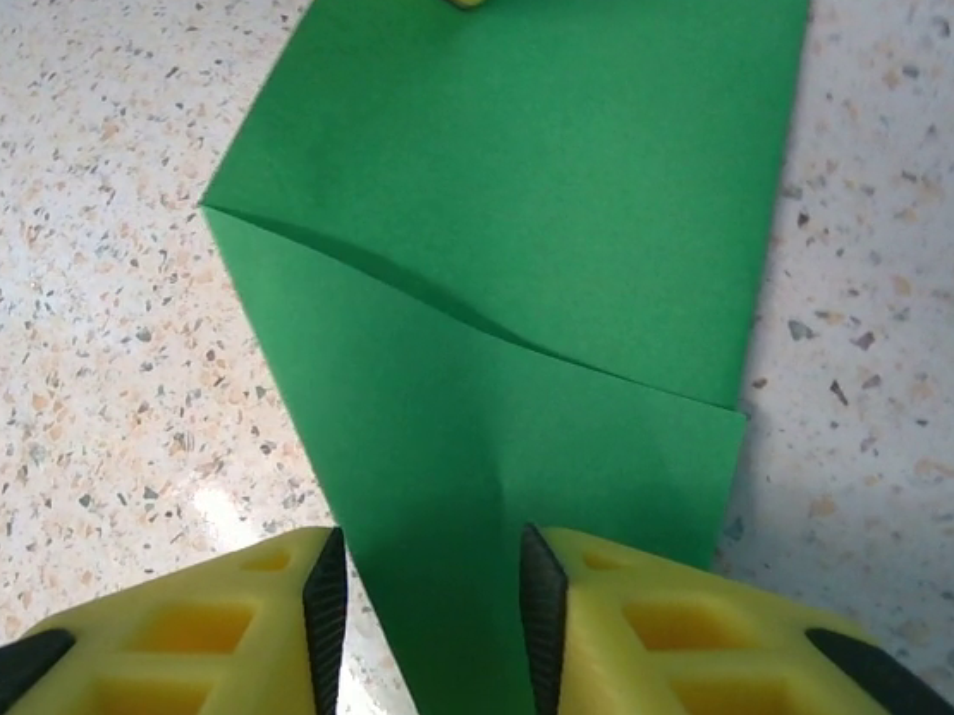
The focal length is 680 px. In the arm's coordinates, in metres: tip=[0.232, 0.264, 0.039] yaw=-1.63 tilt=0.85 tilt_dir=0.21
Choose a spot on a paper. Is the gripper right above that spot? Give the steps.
Paper: at (487, 217)
Spot straight below the gripper: (471, 560)
Gap right in the image ≈ 0.005 m
Gap up in the image ≈ 0.063 m
Image right, in the arm's axes = (cos(yaw), sin(yaw)) = (cos(-1.63), sin(-1.63)) = (-0.059, -0.998)
Image up, in the arm's axes = (-sin(yaw), cos(yaw)) = (0.998, -0.059)
Move = gap right * image right + gap up * image up = 0.005 * (-0.059, -0.998) + 0.063 * (0.998, -0.059) = (0.063, -0.009) m
Target = tip + move = (0.232, 0.264) + (0.063, -0.009) = (0.295, 0.255) m
Distance to move = sqrt(0.063^2 + (-0.009)^2) = 0.064 m
Lined up (within 0.02 m)? 0.064 >= 0.02, so no
